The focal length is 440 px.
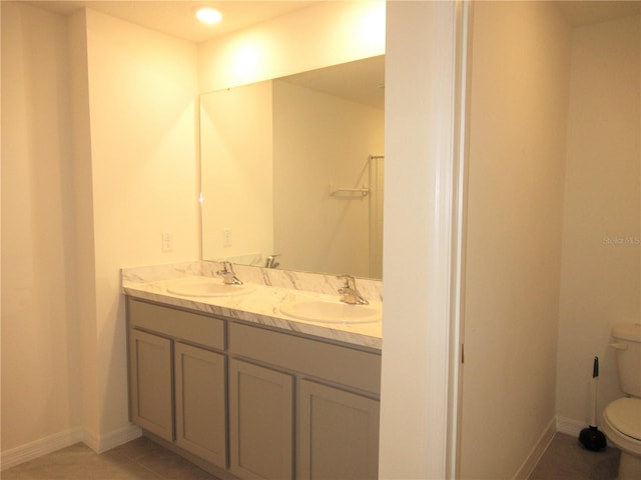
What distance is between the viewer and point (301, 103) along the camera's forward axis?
2428 millimetres

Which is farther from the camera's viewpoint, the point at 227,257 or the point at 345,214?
the point at 227,257

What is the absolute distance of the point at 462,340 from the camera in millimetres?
1249

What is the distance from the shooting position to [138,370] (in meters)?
2.51

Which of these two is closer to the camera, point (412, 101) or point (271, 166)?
point (412, 101)

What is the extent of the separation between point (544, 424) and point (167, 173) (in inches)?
103

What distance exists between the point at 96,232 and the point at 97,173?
319 millimetres

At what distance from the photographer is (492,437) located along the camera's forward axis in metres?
1.71

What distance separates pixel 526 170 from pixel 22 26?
2567 mm

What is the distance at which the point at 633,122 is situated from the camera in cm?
235

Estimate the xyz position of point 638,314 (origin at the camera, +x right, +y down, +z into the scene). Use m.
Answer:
(1.72, 0.40, 2.39)

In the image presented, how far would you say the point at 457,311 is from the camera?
1168 millimetres

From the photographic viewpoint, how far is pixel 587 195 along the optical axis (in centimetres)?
251

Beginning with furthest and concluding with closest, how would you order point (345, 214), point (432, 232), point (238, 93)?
point (238, 93)
point (345, 214)
point (432, 232)

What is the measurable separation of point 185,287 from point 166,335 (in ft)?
1.03

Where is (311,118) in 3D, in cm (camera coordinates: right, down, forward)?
(-5, -66, 239)

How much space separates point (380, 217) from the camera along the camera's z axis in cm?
214

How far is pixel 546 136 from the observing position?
2158 millimetres

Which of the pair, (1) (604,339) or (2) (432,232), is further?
(1) (604,339)

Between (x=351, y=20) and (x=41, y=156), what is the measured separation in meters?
1.77

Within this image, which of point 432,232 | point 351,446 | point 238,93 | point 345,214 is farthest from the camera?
point 238,93

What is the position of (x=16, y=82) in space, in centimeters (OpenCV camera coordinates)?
(-155, -81, 226)

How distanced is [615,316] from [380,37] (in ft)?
6.48
